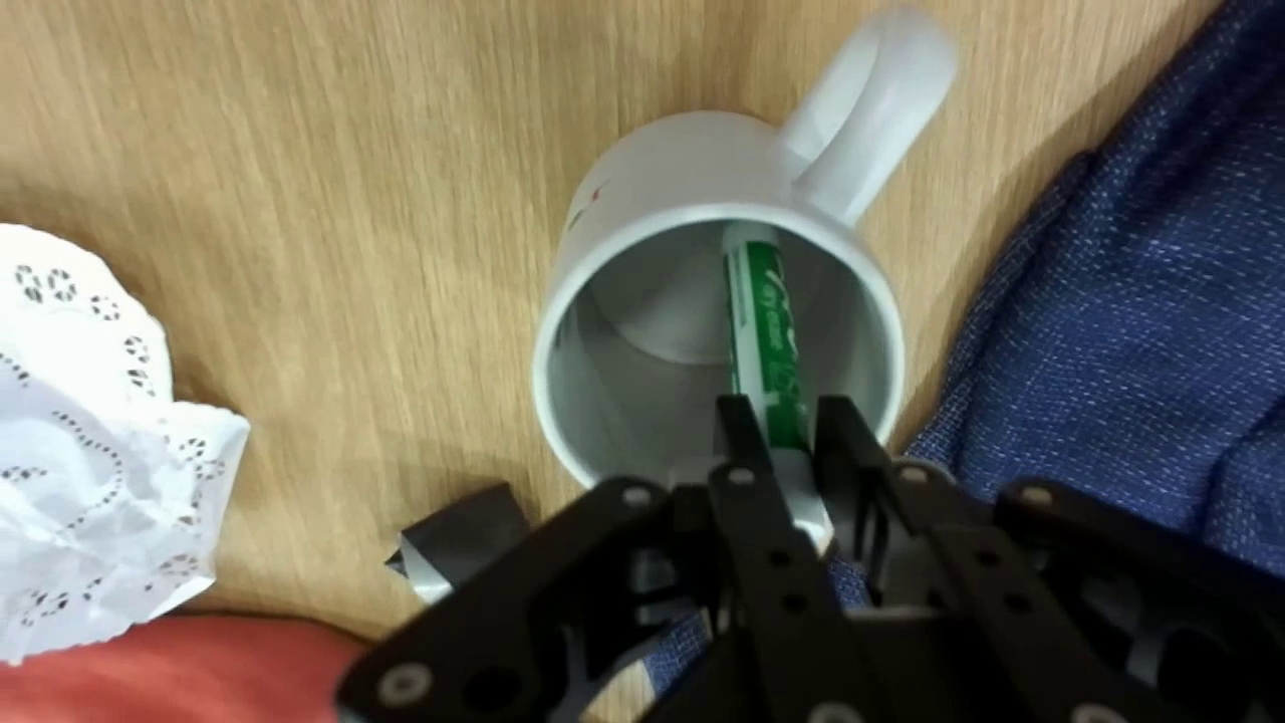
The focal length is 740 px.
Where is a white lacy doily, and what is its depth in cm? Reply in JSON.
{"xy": [117, 455], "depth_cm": 28.6}
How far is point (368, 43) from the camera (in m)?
0.229
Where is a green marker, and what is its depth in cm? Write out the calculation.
Position in the image: (765, 352)
Endpoints: (731, 341), (794, 331)
Apparent size = sqrt((794 - 731)^2 + (341 - 331)^2) = 64 px
Real size ≈ 1.6 cm
Distance from the camera = focal length * real size / apparent size = 740 * 1.6 / 64 = 18.5 cm
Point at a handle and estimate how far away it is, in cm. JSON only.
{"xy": [871, 101], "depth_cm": 16.0}
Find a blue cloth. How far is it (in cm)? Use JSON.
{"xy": [1112, 393], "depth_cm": 27.1}
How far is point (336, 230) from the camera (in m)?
0.256
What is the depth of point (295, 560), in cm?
32.2
